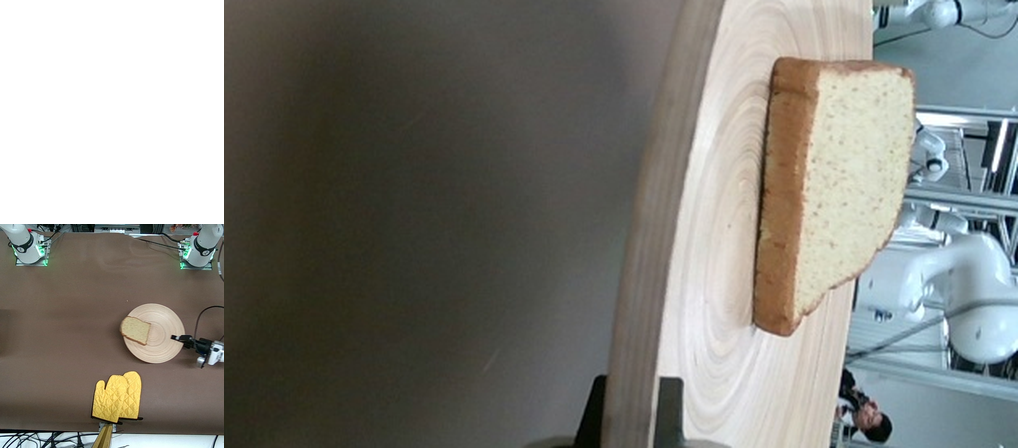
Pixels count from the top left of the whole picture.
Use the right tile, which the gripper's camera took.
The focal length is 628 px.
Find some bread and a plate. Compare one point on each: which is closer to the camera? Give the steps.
Bread: pixel (824, 186), depth: about 22.4 cm
Plate: pixel (703, 267), depth: about 18.3 cm
Depths: 18.3 < 22.4
Closer to the camera: plate
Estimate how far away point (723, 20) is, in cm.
12.5
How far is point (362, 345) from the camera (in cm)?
20.0
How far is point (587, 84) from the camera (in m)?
0.338
